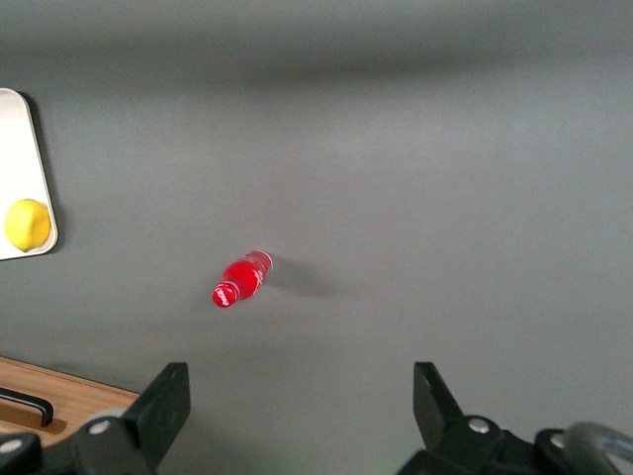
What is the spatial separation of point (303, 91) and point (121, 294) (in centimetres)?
45.2

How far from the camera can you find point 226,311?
25.91 inches

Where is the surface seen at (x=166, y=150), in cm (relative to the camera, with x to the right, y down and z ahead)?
(-24.8, -13.3, 62.6)

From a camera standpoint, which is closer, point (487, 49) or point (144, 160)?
point (487, 49)

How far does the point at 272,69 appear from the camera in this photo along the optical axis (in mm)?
601

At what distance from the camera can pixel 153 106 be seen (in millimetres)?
615

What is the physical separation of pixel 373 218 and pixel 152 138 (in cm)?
37.2

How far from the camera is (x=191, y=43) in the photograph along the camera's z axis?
59.7 centimetres

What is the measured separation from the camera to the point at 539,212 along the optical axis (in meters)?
0.619

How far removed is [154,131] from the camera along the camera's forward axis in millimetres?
622

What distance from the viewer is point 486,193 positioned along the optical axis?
2.021 feet

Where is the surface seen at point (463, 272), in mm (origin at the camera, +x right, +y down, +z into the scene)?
(229, 62, 638)

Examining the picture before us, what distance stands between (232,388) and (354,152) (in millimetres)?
451

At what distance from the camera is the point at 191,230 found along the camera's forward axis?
2.115ft

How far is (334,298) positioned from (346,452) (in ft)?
0.944

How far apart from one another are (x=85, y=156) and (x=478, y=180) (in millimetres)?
624

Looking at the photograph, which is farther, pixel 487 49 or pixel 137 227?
pixel 137 227

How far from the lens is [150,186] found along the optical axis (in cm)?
63.7

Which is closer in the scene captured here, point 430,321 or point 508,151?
point 508,151

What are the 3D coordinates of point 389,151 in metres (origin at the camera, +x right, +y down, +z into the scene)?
(0.104, -0.129, 0.614)
